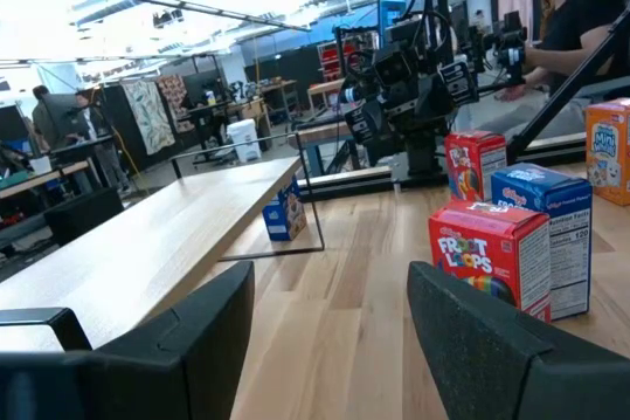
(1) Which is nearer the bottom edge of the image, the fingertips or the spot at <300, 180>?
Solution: The fingertips are nearer the bottom of the image than the spot at <300, 180>.
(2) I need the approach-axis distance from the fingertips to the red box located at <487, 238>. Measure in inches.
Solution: 5.7 inches in the pointing direction.
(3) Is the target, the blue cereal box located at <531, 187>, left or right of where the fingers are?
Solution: From what I can see, right.
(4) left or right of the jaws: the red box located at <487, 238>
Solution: right
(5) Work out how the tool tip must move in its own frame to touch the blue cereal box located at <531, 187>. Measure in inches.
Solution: Move the gripper 6.8 inches to the right, 1.1 inches down and 7.7 inches forward.
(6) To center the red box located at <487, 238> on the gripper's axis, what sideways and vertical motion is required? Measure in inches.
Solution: The alignment correction needed for the red box located at <487, 238> in the gripper frame is 4.7 inches to the right and 1.9 inches down.
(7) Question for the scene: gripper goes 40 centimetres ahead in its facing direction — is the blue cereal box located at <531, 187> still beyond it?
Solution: No
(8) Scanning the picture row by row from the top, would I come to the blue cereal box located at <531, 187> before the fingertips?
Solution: Yes.
